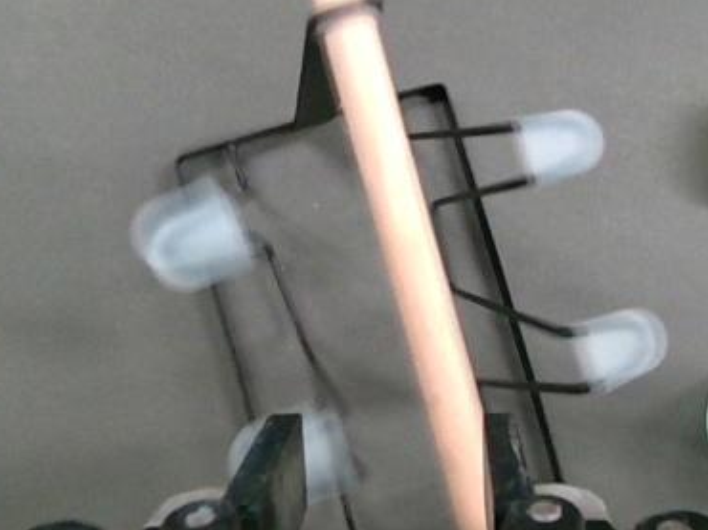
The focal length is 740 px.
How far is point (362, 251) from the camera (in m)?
0.359
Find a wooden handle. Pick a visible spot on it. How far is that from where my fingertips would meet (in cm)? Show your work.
Where the fingertips would meet: pixel (393, 487), depth ≈ 16.4 cm
Wooden handle: pixel (406, 276), depth ≈ 18.0 cm
Ahead = object depth - fingertip depth = 18.0 - 16.4 = 1.6 cm
Right of the fingertips ≈ 0.2 cm
Down from the fingertips ≈ -4.5 cm
Straight-line distance = √(ahead² + right² + down²) = √(1.6² + 0.2² + (-4.5)²) = 4.8 cm
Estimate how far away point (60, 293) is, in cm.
33.1
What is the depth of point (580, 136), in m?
0.214
